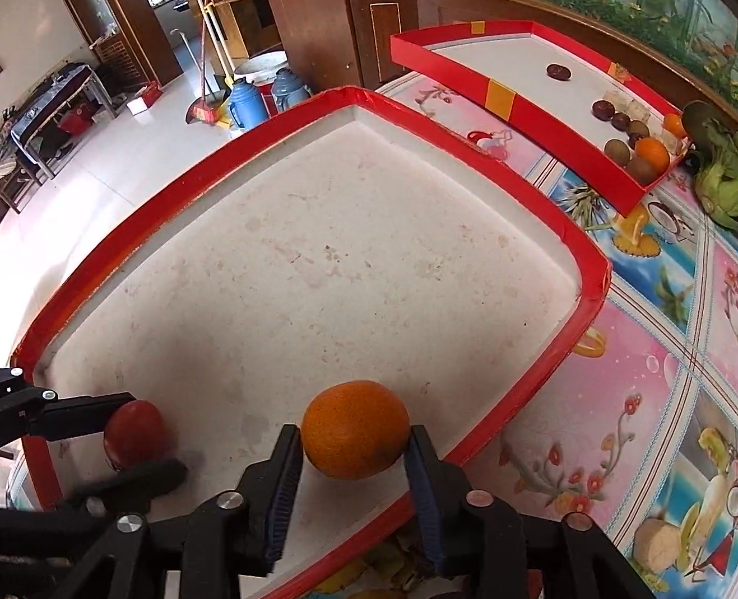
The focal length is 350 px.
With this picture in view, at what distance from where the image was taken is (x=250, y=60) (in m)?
1.443

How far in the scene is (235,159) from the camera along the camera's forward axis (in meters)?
0.193

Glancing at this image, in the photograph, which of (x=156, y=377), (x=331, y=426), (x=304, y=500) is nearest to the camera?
(x=331, y=426)

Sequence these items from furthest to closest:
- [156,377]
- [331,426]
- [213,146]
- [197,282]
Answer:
[213,146] → [197,282] → [156,377] → [331,426]

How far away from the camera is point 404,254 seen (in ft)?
0.573

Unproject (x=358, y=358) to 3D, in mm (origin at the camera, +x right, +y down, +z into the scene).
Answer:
(-4, 26, 151)

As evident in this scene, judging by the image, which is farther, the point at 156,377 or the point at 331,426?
the point at 156,377

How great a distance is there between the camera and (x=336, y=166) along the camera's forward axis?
208 millimetres

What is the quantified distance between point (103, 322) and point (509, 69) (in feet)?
1.359

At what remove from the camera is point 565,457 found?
0.127 meters

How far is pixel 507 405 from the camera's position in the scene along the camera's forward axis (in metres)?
0.123

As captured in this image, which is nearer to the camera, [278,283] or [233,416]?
[233,416]

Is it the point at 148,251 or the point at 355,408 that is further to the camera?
the point at 148,251

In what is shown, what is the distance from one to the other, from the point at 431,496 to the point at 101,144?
3.348 m

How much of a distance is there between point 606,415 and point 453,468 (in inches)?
4.08

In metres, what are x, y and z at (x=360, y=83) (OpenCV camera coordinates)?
(-0.024, -0.904, 1.233)

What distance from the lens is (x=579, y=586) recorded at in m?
0.039

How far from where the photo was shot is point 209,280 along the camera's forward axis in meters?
0.175

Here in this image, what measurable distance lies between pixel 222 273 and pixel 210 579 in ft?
0.515

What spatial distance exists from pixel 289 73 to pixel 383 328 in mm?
1496

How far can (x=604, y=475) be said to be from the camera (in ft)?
0.391

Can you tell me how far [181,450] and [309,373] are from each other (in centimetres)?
7.3

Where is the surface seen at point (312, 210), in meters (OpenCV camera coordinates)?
(-0.032, -0.052, 0.192)
